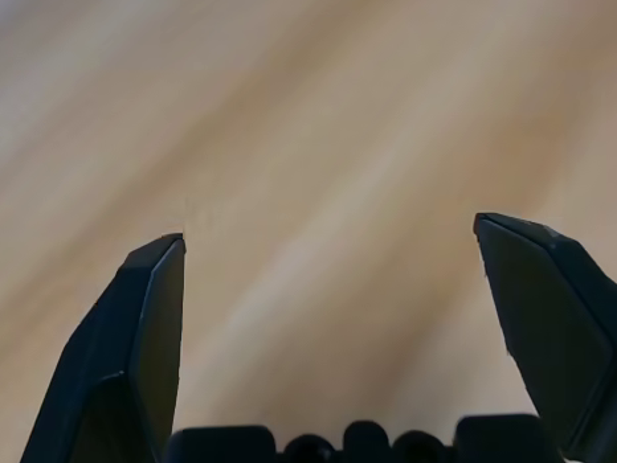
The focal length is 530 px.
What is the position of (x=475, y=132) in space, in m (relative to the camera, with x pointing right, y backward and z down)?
(0.102, -0.326, -0.061)

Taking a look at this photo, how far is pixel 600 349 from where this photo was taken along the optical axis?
0.080 m

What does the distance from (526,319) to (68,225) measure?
31.3cm

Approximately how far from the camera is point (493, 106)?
1.096ft

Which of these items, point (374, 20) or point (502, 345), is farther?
point (374, 20)

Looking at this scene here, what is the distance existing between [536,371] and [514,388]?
154 mm

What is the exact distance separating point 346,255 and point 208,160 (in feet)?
0.422

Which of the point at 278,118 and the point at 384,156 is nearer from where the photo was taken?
the point at 384,156

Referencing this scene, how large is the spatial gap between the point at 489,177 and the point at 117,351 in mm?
267

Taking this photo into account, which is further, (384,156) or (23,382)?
(384,156)

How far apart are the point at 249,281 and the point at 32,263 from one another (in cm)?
14.8

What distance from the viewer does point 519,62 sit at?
1.148ft

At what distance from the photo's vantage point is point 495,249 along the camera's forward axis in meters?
0.120

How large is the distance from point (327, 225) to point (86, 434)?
9.74 inches

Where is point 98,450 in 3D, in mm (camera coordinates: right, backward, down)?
(-31, -74, 32)

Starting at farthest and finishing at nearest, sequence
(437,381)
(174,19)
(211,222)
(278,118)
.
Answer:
1. (174,19)
2. (278,118)
3. (211,222)
4. (437,381)

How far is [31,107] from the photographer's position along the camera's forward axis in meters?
0.424

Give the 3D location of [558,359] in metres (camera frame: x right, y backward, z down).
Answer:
(0.043, -0.093, 0.022)

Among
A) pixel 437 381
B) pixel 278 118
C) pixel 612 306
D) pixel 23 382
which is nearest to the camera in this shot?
pixel 612 306

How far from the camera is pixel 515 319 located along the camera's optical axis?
110 millimetres

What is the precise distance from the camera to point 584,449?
8.8cm

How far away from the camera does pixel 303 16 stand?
43.4 centimetres

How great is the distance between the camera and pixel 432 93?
0.353m
